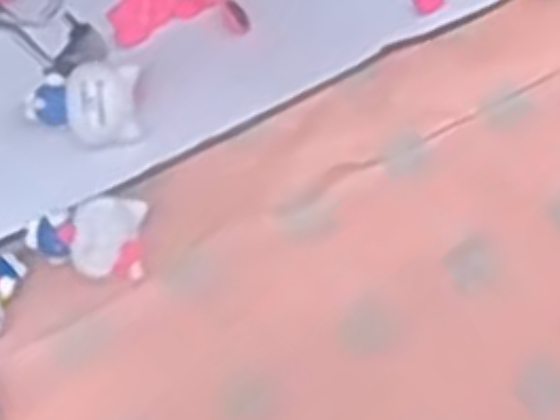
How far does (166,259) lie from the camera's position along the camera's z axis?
42.8 centimetres

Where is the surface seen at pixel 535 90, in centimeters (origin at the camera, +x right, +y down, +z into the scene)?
(8.6, -4.1, 44.6)

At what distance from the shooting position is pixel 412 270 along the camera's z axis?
42.4cm

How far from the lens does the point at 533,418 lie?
1.339ft

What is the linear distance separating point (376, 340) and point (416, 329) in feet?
0.043

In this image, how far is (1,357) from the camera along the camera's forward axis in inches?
16.66

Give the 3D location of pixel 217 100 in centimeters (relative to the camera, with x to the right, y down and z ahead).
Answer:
(-2.0, -3.6, 44.2)

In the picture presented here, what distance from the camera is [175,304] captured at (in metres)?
0.424

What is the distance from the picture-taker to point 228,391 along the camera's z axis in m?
0.413

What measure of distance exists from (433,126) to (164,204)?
92 mm

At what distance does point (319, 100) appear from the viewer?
444 millimetres

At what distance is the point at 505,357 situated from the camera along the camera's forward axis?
41.5 centimetres

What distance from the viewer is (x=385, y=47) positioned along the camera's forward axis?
1.468 ft

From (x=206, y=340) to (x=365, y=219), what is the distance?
0.063 metres

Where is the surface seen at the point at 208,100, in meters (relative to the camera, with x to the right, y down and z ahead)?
(-0.023, -0.036, 0.442)
